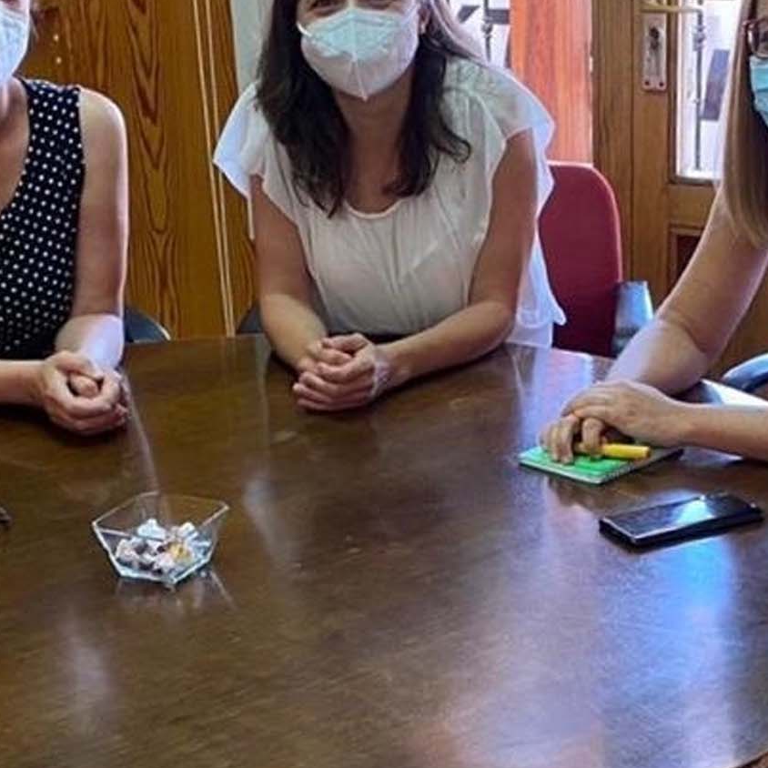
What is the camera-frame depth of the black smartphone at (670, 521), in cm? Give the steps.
Opposite edges: (606, 536), (758, 505)
True size across the line of sight ≈ 14.9 cm
Size in pixels = sqrt((758 - 606)^2 + (536 - 505)^2) = 155 px
Focal length ≈ 1610 px
Depth = focal length * true size / size in pixels = 1610 * 14.9 / 155 = 154.8 cm
